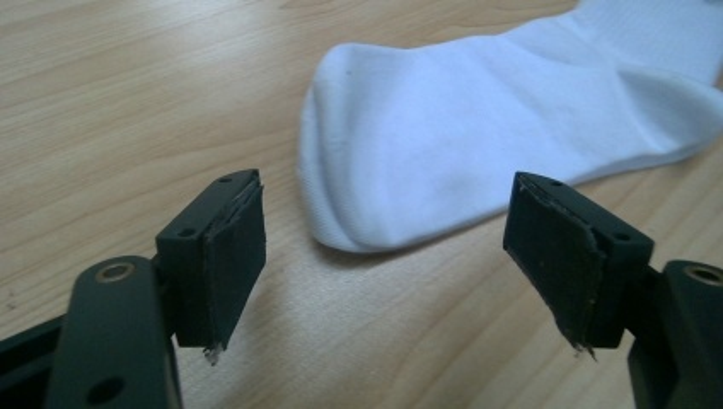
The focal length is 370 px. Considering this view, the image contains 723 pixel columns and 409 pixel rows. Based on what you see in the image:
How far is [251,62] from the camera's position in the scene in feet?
0.542

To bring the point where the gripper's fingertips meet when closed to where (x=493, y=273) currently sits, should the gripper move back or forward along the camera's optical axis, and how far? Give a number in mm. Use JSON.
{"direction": "forward", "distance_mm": 18}

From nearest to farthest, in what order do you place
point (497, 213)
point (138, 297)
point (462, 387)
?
point (138, 297) → point (462, 387) → point (497, 213)

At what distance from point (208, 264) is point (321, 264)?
0.058 m

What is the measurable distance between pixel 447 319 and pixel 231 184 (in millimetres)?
80

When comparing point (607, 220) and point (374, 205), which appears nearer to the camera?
point (607, 220)

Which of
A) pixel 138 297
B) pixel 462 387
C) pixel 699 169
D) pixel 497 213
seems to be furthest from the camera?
pixel 699 169

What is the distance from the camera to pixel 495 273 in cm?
12.9

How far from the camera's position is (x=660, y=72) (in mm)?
165

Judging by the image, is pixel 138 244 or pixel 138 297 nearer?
pixel 138 297

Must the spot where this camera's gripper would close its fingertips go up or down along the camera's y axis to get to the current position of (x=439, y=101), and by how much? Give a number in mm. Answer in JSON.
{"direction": "up", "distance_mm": 45}

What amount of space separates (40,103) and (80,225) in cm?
6.1

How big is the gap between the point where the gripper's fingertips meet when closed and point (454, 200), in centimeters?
3.3

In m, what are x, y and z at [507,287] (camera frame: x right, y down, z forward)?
(0.050, 0.028, 0.128)

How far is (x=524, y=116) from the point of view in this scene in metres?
0.153

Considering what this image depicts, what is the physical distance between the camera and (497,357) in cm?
11.7

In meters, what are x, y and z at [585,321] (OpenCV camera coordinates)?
(0.046, 0.024, 0.075)

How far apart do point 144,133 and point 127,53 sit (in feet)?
0.152

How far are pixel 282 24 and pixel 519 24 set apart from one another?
123 millimetres

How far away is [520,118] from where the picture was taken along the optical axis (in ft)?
0.500

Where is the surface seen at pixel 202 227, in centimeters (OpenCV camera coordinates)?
(-3.1, 0.4, 7.2)

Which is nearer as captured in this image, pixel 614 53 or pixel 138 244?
pixel 138 244

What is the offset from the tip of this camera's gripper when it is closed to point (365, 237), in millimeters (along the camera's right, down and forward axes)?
(-9, 9, 10)

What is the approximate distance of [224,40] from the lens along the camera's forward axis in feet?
0.557

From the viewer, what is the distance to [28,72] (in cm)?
15.1

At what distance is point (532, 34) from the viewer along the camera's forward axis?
0.176m

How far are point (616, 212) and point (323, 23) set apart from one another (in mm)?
155
